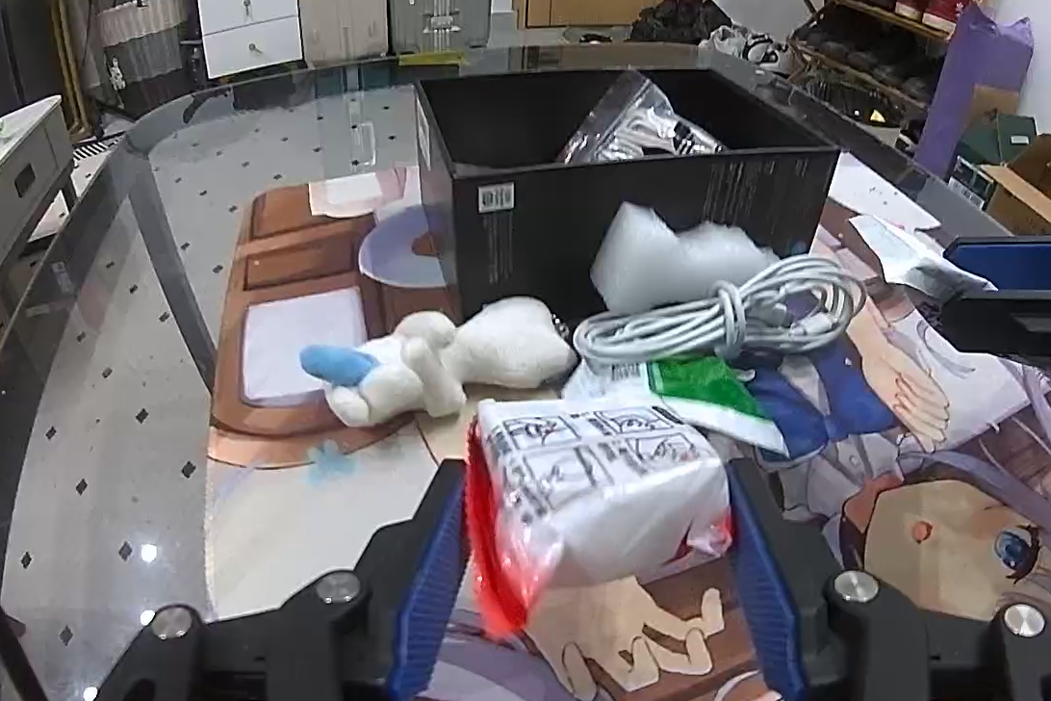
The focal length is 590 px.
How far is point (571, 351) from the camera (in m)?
0.223
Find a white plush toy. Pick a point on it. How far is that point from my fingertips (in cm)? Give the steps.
Where the fingertips would meet: pixel (599, 474), depth ≈ 13.1 cm
White plush toy: pixel (509, 346), depth ≈ 21.4 cm
Ahead = object depth - fingertip depth = 21.4 - 13.1 = 8.3 cm
Right of the fingertips ≈ -3.3 cm
Down from the fingertips ≈ -2.5 cm
Total distance = √(ahead² + right² + down²) = √(8.3² + (-3.3)² + (-2.5)²) = 9.3 cm
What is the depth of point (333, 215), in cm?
30.8
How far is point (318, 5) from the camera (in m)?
1.565
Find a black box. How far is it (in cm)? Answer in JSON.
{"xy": [520, 224], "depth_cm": 21.5}
